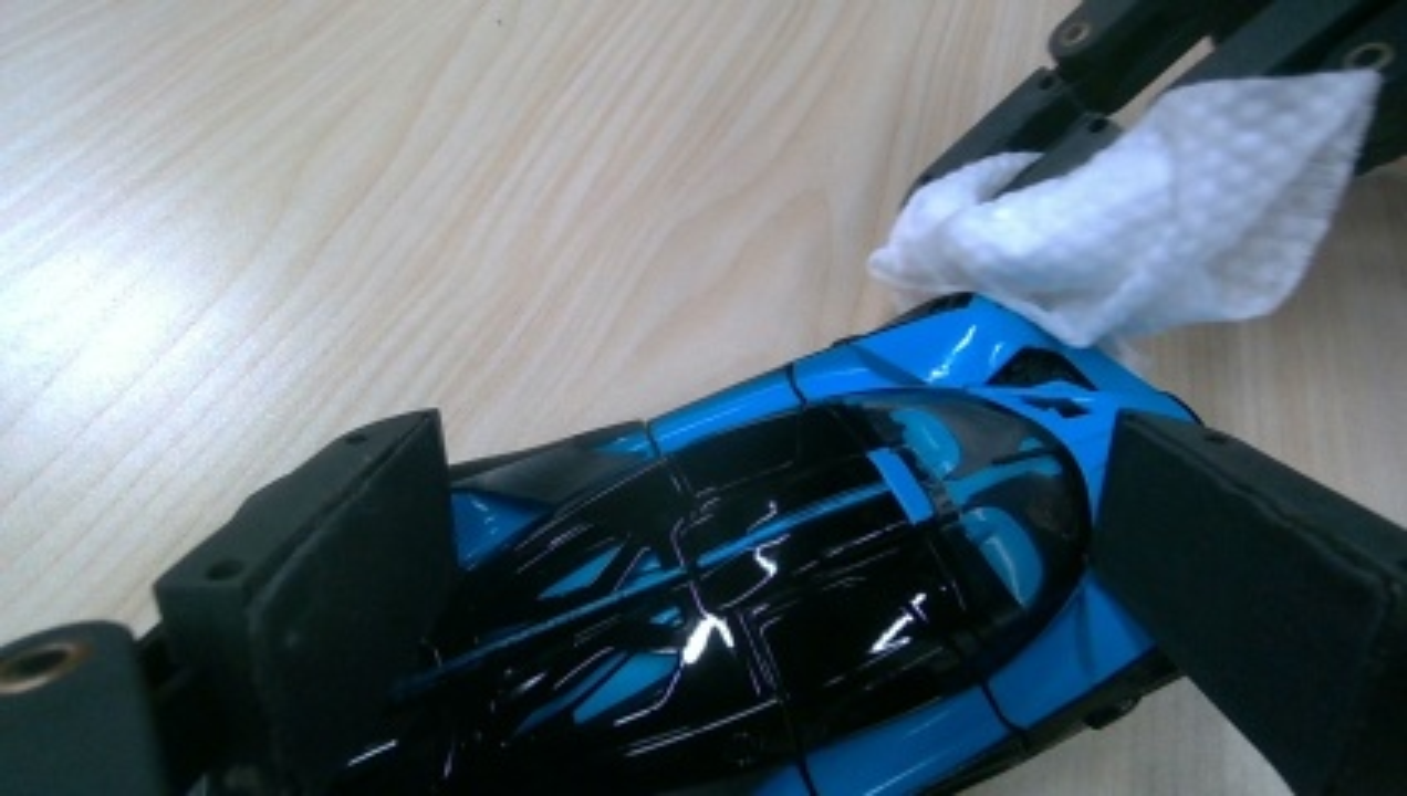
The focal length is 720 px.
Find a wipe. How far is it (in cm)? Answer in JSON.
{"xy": [1143, 200], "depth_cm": 11.0}
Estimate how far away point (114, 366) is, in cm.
15.1
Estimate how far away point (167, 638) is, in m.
0.056
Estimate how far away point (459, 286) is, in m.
0.163
